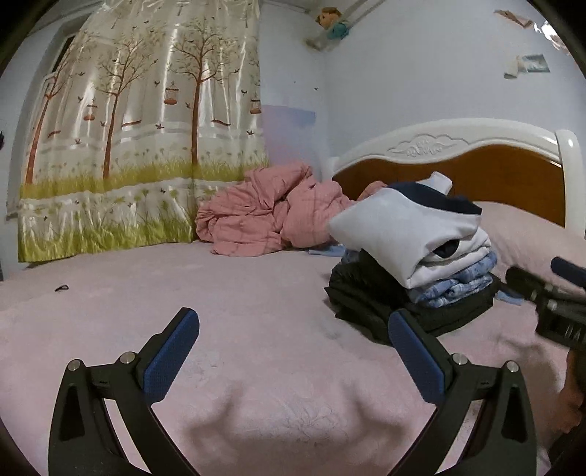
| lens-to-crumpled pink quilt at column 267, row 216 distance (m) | 0.902 |
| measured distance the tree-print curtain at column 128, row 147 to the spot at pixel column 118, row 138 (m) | 0.100 |
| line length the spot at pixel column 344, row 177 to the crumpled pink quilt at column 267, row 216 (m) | 0.634 |
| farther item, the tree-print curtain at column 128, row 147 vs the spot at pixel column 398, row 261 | tree-print curtain at column 128, row 147 |
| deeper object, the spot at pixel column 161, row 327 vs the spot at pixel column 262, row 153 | spot at pixel column 262, row 153 |
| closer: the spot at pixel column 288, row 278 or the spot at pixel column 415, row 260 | spot at pixel column 415, row 260 |
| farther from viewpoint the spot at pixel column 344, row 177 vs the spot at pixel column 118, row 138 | spot at pixel column 344, row 177 |
